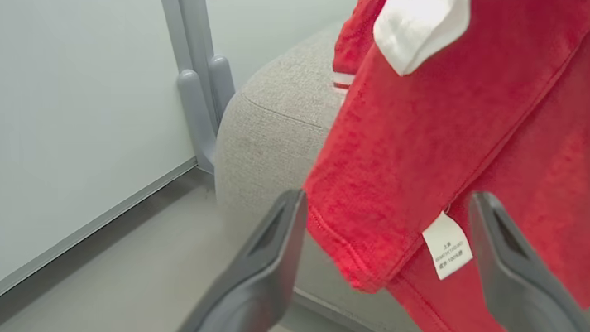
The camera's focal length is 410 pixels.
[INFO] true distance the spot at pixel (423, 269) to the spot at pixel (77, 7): 52.3 cm.
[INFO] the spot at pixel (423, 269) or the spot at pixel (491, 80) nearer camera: The spot at pixel (491, 80).
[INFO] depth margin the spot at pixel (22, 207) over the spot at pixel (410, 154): 36.0 cm.
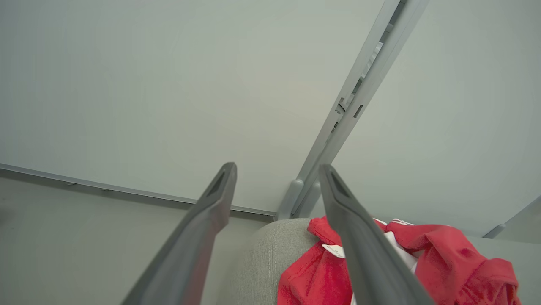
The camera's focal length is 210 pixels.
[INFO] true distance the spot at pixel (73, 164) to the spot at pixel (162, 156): 24.8 cm.
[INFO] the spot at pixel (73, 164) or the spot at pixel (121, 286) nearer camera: The spot at pixel (121, 286).
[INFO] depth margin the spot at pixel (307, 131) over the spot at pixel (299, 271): 27.8 cm.
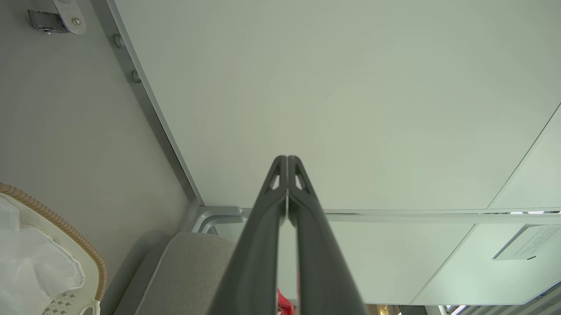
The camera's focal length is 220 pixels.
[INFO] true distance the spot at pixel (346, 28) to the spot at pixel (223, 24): 27.7 cm.
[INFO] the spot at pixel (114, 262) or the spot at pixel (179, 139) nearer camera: The spot at pixel (114, 262).
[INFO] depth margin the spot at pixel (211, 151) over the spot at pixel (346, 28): 25.3 cm.
